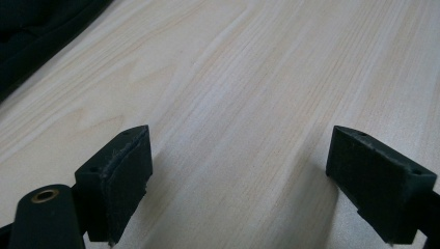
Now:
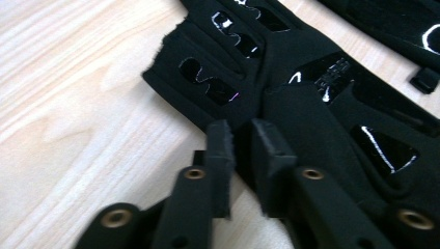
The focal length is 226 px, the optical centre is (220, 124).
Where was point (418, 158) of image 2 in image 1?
out of view
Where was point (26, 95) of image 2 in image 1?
[62, 92]
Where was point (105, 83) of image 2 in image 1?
[133, 75]
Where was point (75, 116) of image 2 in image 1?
[107, 105]
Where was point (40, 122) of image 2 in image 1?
[76, 113]
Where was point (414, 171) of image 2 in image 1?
out of view
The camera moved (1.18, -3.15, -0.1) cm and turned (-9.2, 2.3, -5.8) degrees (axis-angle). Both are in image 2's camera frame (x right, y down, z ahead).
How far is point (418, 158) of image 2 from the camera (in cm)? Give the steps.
Same point in image 1: out of view, so can't triangulate
Estimated depth: about 10.0 cm
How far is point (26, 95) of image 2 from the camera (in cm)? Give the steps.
Same point in image 1: (62, 92)
Lens distortion: small
Without the rotation = (62, 92) rotated by (9.2, -2.3, 5.8) degrees = (47, 34)
Shift in y = 34 - 95 = -61 px
Pixels from centre = 34 - 124 = -90 px
Depth = (focal length * move down - pixels from centre * move ahead) / shift = (226 * (-3.15) - (-90) * (-0.1)) / (-61) = (-711.9 - 9) / (-61) = -720.9 / (-61) = 11.8 cm
